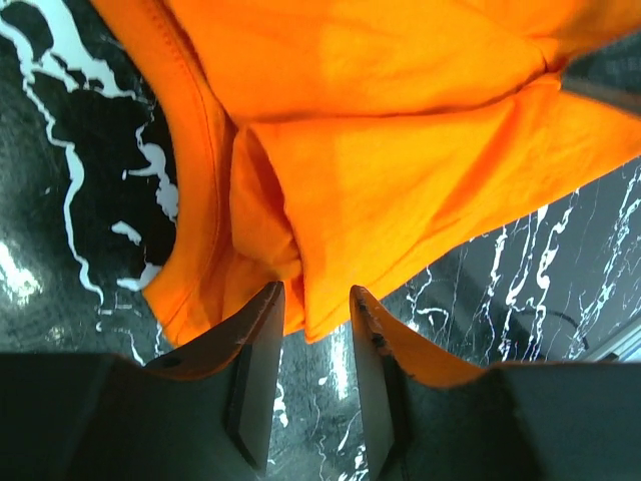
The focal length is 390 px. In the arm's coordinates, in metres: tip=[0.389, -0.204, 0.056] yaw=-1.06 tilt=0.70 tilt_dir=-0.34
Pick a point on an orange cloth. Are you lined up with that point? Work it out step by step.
Orange cloth: pixel (355, 137)
Spot straight below the gripper: (296, 276)
Error right in the picture ≈ 0.029 m
Error up in the picture ≈ 0.054 m
Picture right, in the arm's axes = (cos(yaw), sin(yaw)) = (cos(-1.06), sin(-1.06)) = (0.489, -0.872)
Picture up, in the arm's axes = (-sin(yaw), cos(yaw)) = (0.872, 0.489)
Move = error right × picture right + error up × picture up = 0.029 × (0.489, -0.872) + 0.054 × (0.872, 0.489) = (0.061, 0.001) m
Goal = tip + move = (0.389, -0.204) + (0.061, 0.001) = (0.450, -0.203) m
Length of the move = √(0.061² + 0.001²) = 0.061 m
Lined up (within 0.02 m)? 0.061 ≥ 0.02, so no
